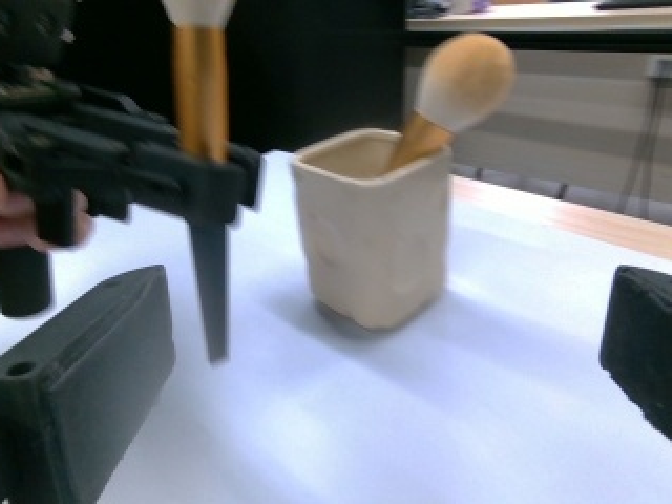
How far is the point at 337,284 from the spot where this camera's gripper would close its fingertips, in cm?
18.4

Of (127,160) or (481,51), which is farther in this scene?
(481,51)

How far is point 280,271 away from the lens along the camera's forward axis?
37.9cm

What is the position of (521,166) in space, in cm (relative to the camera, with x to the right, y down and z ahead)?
(62.2, -28.4, 151.0)

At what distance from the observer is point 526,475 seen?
20.6cm

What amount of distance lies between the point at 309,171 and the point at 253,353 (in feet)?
0.402

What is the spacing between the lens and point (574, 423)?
0.226m

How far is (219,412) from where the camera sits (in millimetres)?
257

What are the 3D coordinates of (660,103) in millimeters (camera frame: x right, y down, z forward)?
(855, -390, 1174)

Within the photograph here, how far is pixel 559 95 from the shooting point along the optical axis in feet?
4.375

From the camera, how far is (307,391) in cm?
26.4

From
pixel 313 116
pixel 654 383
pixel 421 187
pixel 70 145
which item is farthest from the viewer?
pixel 313 116

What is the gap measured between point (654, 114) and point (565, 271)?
1.155m

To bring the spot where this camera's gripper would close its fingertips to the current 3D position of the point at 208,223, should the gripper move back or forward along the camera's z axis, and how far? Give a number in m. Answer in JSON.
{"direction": "forward", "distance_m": 0.053}

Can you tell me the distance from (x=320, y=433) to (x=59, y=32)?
22.4 cm

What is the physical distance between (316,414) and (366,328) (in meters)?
0.074

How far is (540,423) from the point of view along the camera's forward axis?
0.749 feet

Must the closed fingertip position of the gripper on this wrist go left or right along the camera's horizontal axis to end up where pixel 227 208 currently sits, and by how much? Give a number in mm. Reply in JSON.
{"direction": "left", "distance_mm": 50}

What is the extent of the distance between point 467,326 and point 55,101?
25.4cm

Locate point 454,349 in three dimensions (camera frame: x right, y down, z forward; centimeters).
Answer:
(7.3, 6.0, 28.0)

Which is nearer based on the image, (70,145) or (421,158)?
(70,145)

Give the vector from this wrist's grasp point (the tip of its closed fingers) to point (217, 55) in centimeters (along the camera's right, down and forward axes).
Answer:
(-5.2, -7.4, 4.5)

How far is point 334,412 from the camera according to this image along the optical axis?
24.8 cm

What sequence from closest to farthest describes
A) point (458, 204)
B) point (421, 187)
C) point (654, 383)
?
point (654, 383)
point (421, 187)
point (458, 204)

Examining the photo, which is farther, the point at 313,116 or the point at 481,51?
the point at 313,116

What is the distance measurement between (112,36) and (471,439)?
877mm

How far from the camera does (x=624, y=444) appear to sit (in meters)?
0.214
